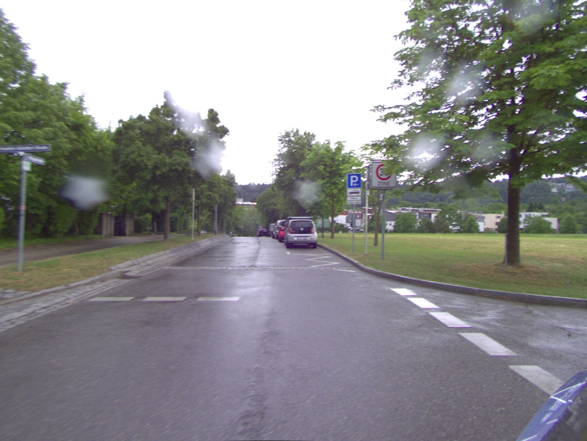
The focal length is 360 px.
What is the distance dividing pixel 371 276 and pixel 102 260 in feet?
23.2

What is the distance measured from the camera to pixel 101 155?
56.2 ft

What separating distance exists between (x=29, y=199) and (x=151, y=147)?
575 centimetres

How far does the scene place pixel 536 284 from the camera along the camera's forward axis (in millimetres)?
7735

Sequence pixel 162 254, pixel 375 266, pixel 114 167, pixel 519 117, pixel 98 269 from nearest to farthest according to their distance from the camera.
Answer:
pixel 519 117
pixel 98 269
pixel 375 266
pixel 162 254
pixel 114 167

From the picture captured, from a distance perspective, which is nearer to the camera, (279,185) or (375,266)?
(375,266)

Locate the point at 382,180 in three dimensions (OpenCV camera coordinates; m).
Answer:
(2.92, -1.26, 12.17)

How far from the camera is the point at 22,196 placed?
1494cm

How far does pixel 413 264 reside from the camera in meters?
10.5

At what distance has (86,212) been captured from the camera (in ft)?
68.9

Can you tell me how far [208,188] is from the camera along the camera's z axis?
24.3 metres

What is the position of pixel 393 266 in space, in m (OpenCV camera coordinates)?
(2.68, 1.21, 10.07)

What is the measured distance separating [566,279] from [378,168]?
18.9 ft

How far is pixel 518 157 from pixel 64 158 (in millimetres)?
18654

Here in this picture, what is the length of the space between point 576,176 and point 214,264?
9.90 m

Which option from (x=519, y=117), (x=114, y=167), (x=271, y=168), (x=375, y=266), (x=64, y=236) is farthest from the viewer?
(x=271, y=168)

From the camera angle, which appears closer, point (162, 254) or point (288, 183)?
point (162, 254)

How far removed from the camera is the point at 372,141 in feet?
32.2

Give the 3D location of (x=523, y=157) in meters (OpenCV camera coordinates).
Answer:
(5.74, -1.51, 9.51)

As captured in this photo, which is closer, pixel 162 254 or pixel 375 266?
pixel 375 266

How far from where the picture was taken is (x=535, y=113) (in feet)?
24.0

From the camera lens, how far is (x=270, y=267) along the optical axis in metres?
10.6

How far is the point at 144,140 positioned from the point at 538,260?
1463 cm
